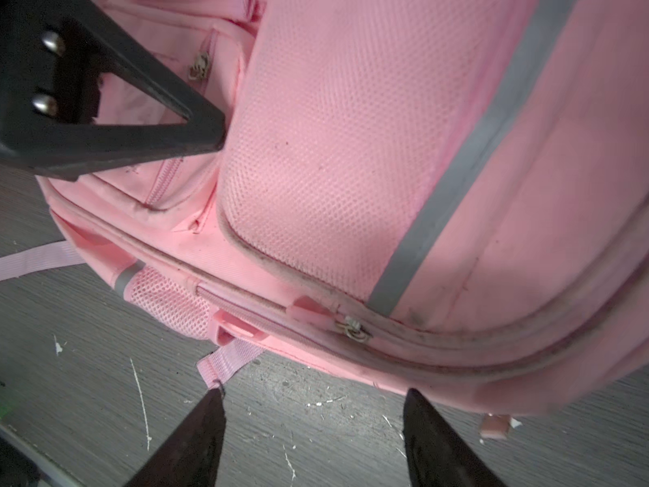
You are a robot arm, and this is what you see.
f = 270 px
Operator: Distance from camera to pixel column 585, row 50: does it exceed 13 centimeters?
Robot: no
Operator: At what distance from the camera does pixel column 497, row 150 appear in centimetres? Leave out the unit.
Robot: 8.7
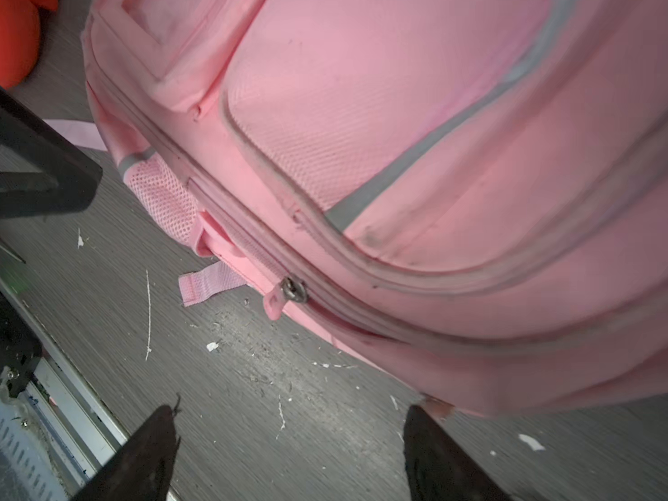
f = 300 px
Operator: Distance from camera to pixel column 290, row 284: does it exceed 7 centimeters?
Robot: yes
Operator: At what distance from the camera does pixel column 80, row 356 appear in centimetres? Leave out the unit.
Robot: 28.7
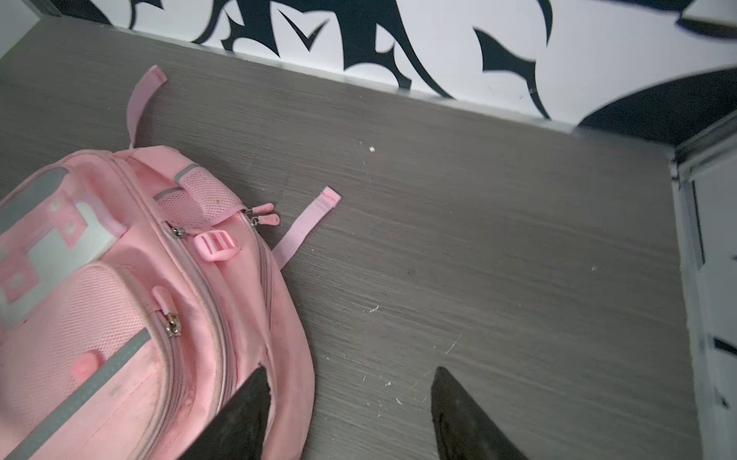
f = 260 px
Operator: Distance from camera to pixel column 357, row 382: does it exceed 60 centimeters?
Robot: no
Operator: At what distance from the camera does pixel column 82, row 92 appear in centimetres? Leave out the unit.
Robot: 45.3
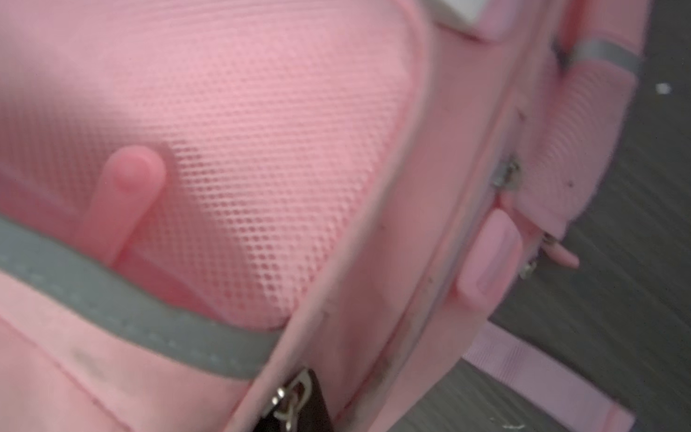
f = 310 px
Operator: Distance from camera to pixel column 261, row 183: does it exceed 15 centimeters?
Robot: no
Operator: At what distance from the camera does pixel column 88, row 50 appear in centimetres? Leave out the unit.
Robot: 6.7
